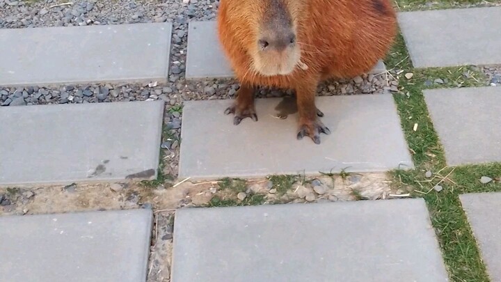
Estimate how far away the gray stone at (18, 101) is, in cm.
262.1
